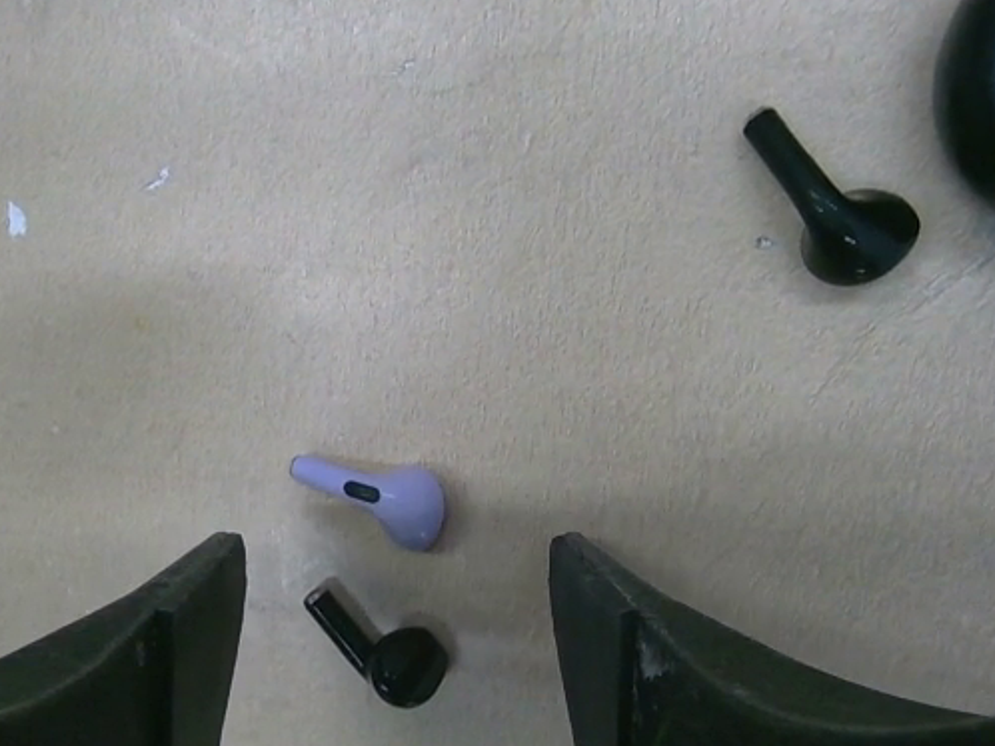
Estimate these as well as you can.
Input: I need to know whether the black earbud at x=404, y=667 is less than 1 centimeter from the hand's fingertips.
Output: no
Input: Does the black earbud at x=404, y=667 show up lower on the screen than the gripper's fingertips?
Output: yes
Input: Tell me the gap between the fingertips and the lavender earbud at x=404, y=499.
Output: 1.1 centimeters
